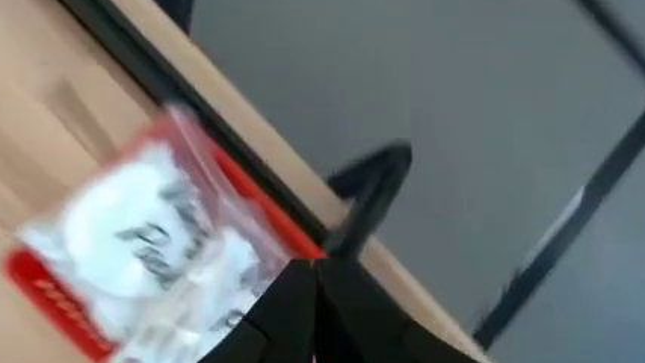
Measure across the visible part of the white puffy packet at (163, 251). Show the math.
Actual size ≈ 9.1 cm
Endpoints: (88, 312), (237, 193)
Size in pixels = √((237 − 88)² + (312 − 193)²) = 191 px
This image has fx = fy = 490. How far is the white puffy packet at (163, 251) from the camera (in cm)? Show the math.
Depth = focal length × actual size / size in pixels = 490 × 9.1 / 191 = 23.3 cm
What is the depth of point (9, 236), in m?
0.283
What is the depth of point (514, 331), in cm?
128.4
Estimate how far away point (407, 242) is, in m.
1.253
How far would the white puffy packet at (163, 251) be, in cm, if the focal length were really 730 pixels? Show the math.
Depth = focal length × actual size / size in pixels = 730 × 9.1 / 191 = 34.8 cm
